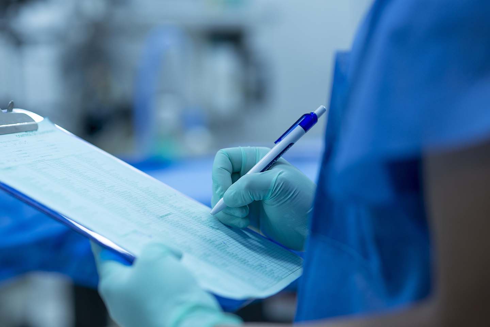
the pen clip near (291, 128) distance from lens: 23 in.
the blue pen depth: 23 in.
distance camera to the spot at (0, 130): 23 in.
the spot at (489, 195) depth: 16 in.
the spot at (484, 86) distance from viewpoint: 16 in.
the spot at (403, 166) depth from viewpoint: 17 in.
